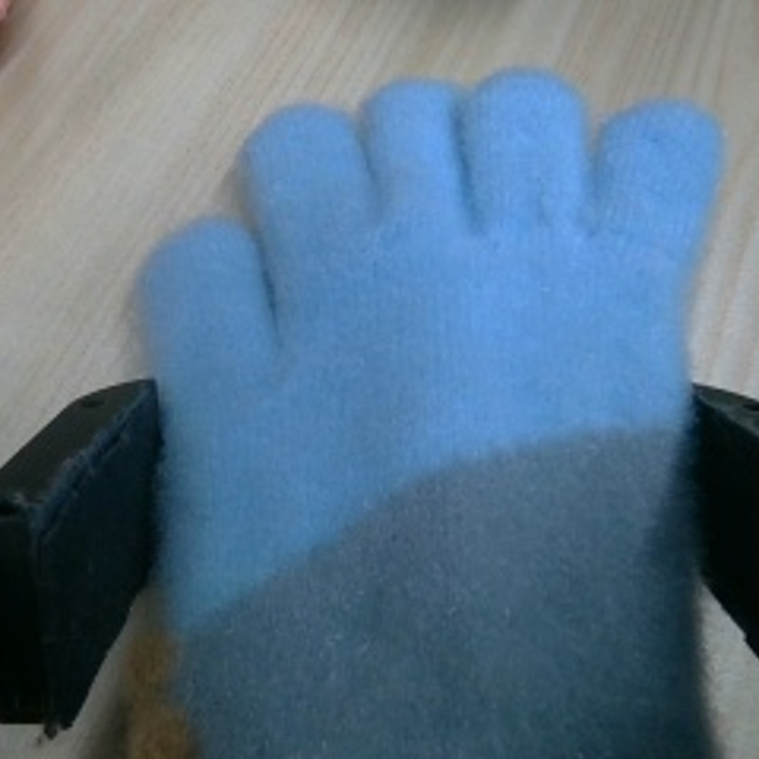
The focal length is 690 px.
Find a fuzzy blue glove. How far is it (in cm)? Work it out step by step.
Position in the image: (419, 346)
Endpoints: (166, 414), (687, 414)
Span in the image = 687 - 166 = 521 px
Physical span ≈ 6.9 cm
Depth = focal length * physical span / span in the image = 690 * 6.9 / 521 = 9.1 cm
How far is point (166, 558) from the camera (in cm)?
8.4
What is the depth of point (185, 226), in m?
0.117
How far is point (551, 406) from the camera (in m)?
0.089
